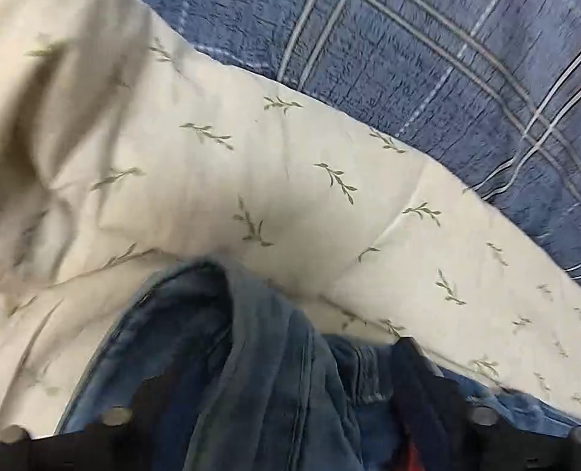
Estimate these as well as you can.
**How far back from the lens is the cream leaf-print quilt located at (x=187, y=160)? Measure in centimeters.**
~15.7 centimeters

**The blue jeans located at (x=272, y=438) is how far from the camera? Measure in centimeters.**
~10.7 centimeters

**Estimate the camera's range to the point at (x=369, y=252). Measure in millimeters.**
~190 millimeters

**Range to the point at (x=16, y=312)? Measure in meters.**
~0.109 meters

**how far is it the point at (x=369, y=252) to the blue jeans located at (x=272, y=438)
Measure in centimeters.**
~11.2 centimeters

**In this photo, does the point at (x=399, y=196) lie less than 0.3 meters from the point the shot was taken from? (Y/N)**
Y

